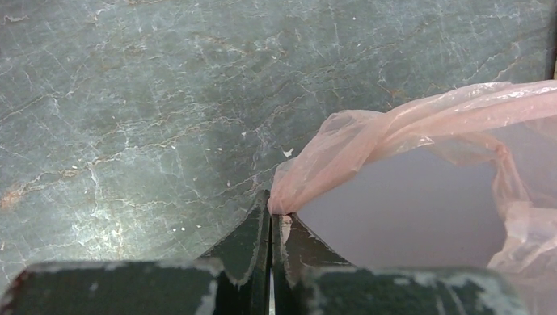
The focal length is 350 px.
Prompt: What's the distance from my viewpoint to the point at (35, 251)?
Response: 27.5 centimeters

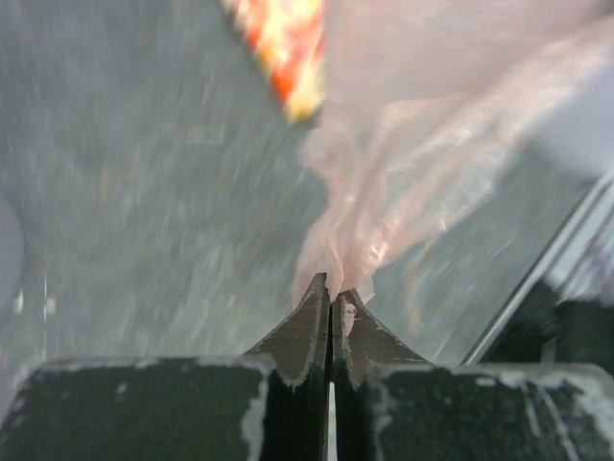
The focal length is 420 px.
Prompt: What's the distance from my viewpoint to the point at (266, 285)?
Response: 43.2 centimeters

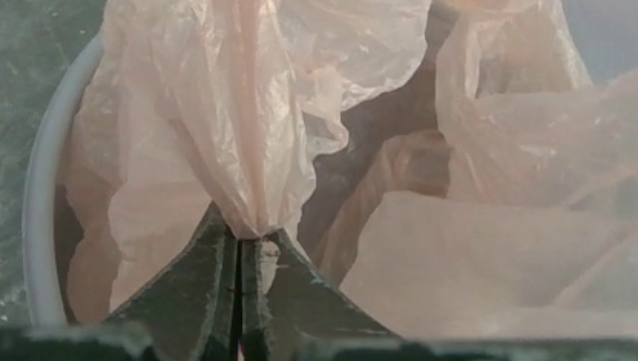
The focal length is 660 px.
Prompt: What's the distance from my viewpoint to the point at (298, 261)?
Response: 10.5 centimeters

